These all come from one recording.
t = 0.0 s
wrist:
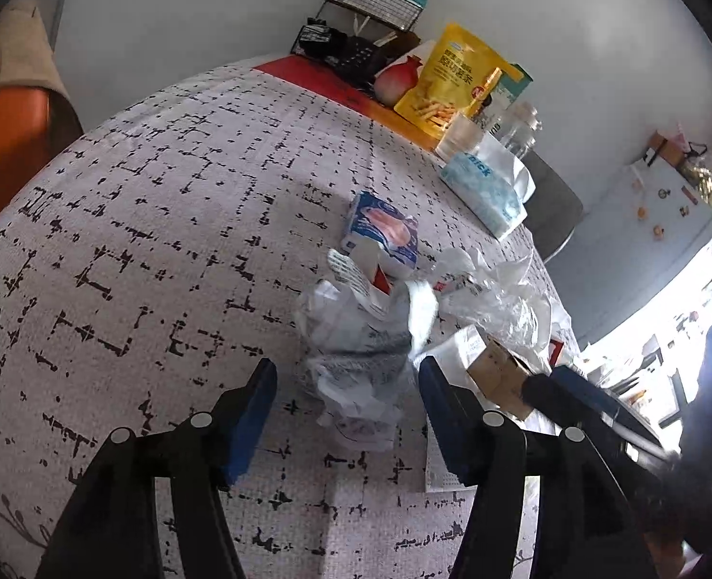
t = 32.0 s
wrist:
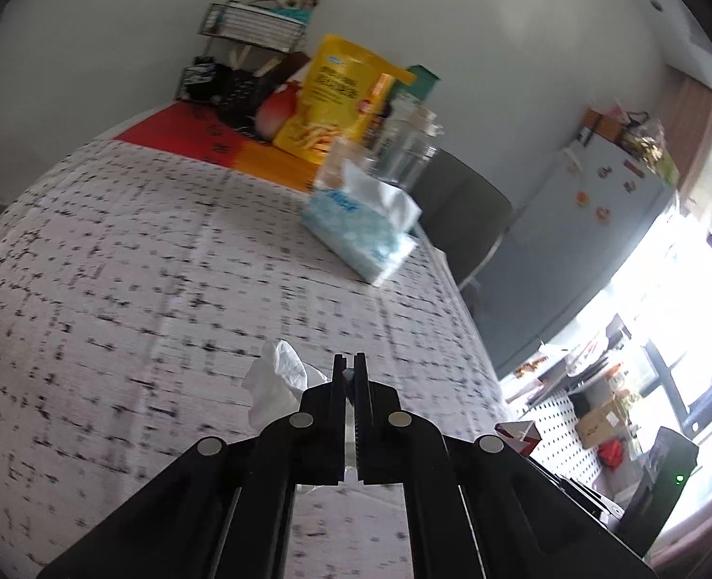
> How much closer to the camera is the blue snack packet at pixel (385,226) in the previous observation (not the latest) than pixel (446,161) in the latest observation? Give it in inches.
27.9 inches
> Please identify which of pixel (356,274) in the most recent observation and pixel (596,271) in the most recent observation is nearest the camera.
Pixel (356,274) in the most recent observation
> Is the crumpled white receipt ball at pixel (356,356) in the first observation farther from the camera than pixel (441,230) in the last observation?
No
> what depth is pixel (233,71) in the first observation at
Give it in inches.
13.3 inches
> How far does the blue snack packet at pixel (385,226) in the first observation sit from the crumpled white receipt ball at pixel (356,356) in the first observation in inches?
4.9 inches
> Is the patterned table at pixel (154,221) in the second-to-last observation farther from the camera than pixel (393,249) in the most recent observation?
No
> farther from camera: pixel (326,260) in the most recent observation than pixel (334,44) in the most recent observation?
No
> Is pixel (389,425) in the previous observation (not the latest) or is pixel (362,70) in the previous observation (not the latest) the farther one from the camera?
Pixel (362,70) in the previous observation (not the latest)
